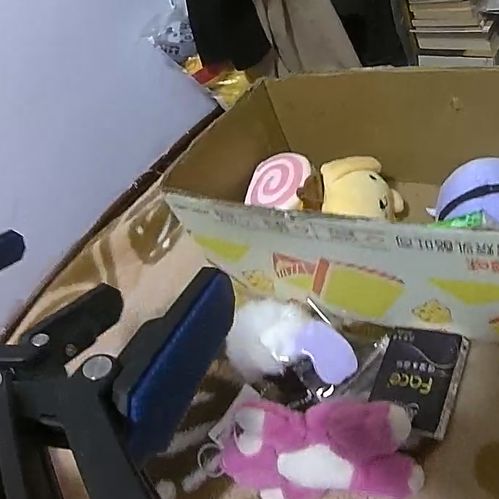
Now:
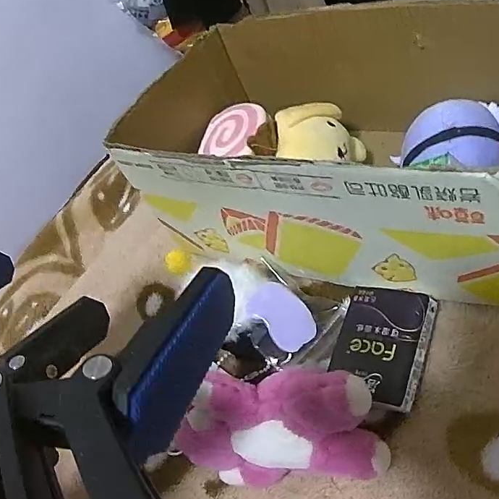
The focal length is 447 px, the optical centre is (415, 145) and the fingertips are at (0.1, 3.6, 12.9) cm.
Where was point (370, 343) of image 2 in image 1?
[408, 377]
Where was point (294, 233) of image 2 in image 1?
[342, 278]
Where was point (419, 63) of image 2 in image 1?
[455, 123]
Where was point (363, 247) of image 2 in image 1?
[405, 292]
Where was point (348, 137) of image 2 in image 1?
[388, 189]
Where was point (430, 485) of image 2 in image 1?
out of view
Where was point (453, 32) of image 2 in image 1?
[487, 96]
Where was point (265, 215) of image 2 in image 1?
[315, 261]
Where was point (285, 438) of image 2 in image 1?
[328, 461]
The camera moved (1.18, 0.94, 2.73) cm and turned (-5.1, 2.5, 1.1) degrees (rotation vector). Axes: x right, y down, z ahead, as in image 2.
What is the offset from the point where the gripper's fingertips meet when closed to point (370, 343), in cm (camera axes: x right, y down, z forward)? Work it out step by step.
In image 1: (408, 377)
Lens distortion: too large to triangulate
Estimated depth ≈ 21.4 cm
Right of the camera ≈ -2.3 cm
Down from the camera ≈ 10.2 cm
Offset = (right, down, depth) - fingertips = (-2.3, 10.2, 21.4) - (0.1, 3.6, 12.9) = (-2.4, 6.6, 8.5) cm
If I closed now, would that point be between the fingertips? no
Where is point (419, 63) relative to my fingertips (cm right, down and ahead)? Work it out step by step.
In image 1: (455, 123)
Lens distortion: too large to triangulate
Estimated depth ≈ 30.6 cm
Right of the camera = (x - centre x) · depth / focal length = (419 - 415) · 30.6 / 447 = 0.3 cm
Down from the camera = (y - centre y) · depth / focal length = (63 - 145) · 30.6 / 447 = -5.6 cm
Offset = (right, down, depth) - fingertips = (0.3, -5.6, 30.6) - (0.1, 3.6, 12.9) = (0.2, -9.2, 17.7) cm
If I closed now, would that point be between the fingertips? no
